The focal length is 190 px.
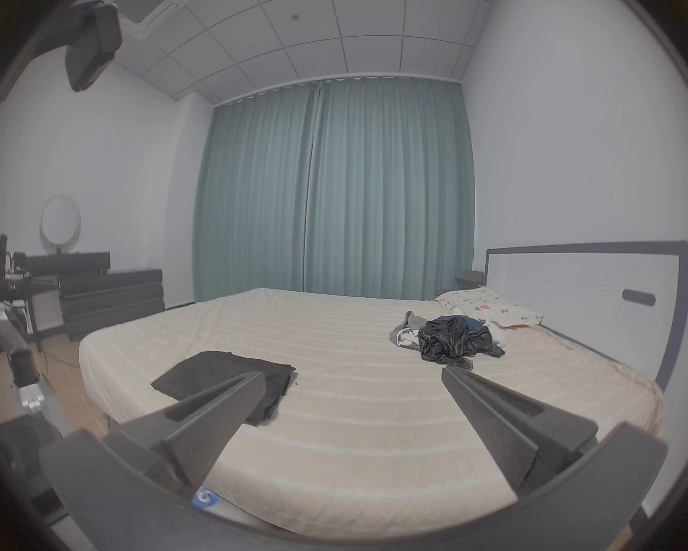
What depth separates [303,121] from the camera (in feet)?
5.906

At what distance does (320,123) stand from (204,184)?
5.367 feet

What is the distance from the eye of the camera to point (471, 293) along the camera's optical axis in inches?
49.56

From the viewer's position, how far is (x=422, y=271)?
177.8 centimetres

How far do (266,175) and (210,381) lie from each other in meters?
2.121

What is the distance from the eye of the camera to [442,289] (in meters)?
1.775

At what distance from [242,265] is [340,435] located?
7.045ft

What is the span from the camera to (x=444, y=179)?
1.647 m

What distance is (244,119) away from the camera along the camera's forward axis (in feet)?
6.283

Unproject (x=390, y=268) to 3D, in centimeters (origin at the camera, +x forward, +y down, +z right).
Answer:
(181.5, -6.5, 44.3)

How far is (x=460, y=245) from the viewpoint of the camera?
170.3 centimetres

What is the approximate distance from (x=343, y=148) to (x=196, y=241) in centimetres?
211.6

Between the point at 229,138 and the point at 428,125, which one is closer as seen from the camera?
the point at 428,125

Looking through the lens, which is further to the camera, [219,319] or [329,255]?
[329,255]

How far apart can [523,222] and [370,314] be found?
45.29 inches

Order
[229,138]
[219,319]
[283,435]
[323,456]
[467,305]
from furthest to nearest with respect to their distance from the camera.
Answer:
[229,138]
[467,305]
[219,319]
[283,435]
[323,456]

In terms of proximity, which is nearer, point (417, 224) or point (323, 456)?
point (323, 456)

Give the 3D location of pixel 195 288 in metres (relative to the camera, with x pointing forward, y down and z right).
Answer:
(2.220, 0.166, -1.970)

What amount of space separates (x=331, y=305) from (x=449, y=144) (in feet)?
6.280

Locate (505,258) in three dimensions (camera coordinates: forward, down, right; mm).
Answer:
(1117, -117, 1122)

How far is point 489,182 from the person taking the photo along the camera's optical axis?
1.333 metres

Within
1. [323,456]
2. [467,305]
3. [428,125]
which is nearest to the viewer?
[323,456]

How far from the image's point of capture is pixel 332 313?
1.098m
